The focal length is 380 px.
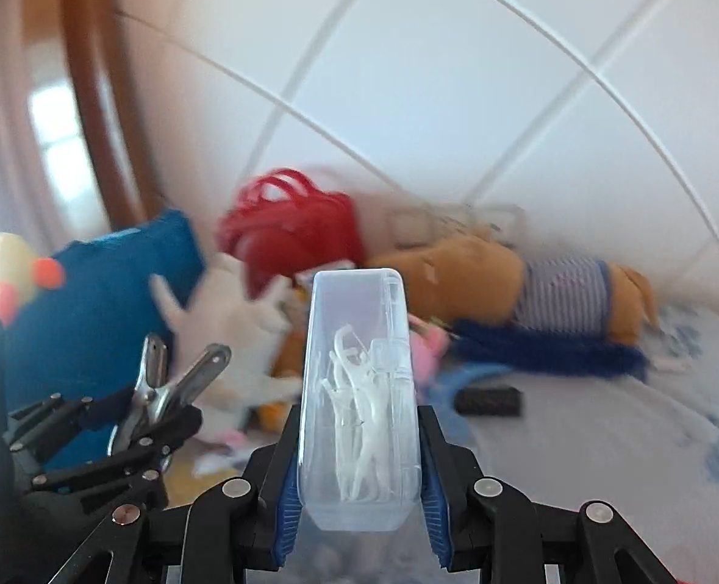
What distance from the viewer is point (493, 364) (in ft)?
1.701

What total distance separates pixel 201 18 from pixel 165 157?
15.27 inches

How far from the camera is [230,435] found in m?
0.458

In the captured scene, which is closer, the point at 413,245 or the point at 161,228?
the point at 161,228

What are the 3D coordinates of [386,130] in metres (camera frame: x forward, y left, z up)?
(0.676, -0.052, 0.311)

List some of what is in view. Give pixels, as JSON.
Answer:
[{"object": "clear floss-pick box", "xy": [358, 408]}]

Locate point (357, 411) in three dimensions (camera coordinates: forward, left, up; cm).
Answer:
(10.2, 0.1, -3.4)

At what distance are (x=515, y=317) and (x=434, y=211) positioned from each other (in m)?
0.279

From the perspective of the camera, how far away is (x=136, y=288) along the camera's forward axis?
0.466m

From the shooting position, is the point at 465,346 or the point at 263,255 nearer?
the point at 465,346

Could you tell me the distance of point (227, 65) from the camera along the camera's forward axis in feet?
2.290

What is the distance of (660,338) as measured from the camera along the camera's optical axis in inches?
19.56

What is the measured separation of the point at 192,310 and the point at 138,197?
58.6 centimetres

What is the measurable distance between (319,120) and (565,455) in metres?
0.720

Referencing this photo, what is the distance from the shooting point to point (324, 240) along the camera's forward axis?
0.682 meters

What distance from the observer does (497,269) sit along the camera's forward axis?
0.545m

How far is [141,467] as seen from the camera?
0.475 ft

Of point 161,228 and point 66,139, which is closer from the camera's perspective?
point 161,228
